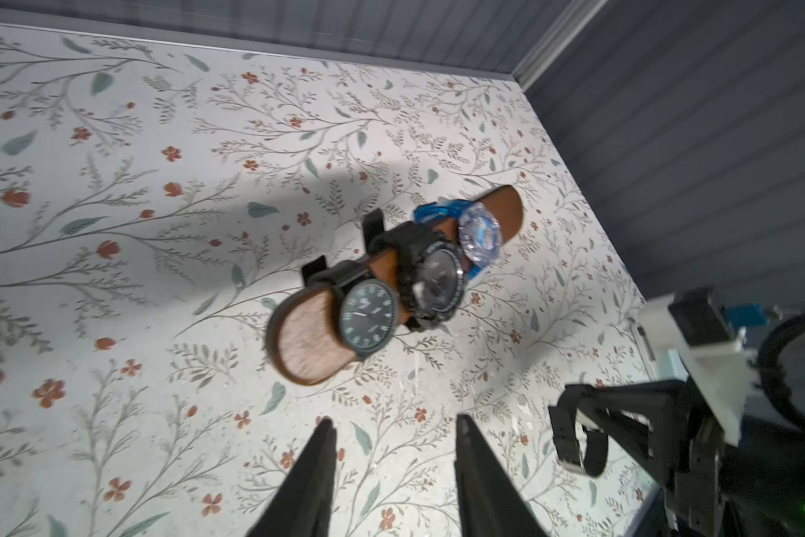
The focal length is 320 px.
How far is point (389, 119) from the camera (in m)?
0.488
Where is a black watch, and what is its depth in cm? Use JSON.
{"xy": [429, 254], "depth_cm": 19.3}
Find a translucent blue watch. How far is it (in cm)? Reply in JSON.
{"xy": [480, 226], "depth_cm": 22.8}
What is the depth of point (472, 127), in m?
0.582
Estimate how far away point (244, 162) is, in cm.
35.2
